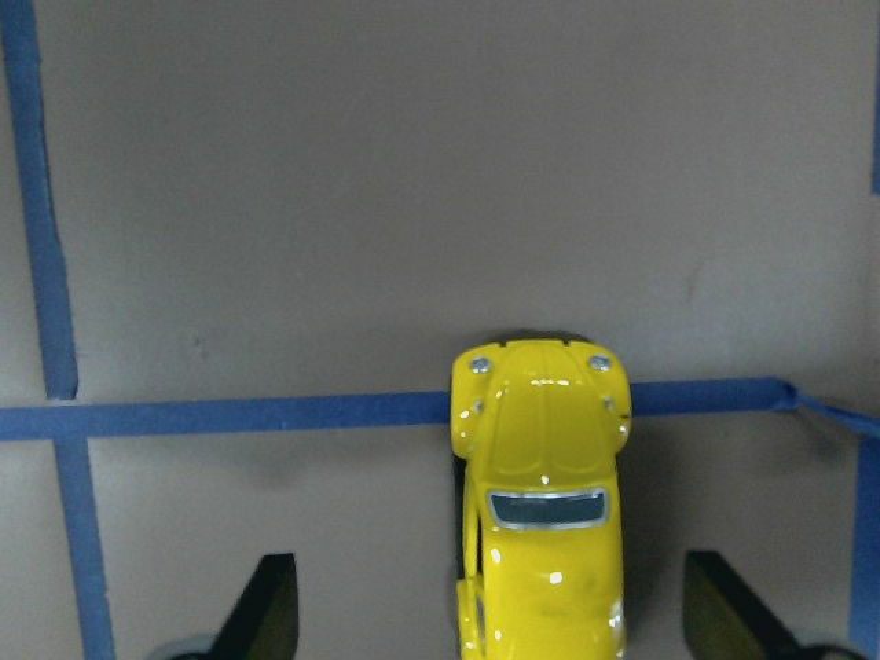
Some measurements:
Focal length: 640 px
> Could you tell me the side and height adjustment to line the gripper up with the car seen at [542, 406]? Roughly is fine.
1 cm to the right and 4 cm up
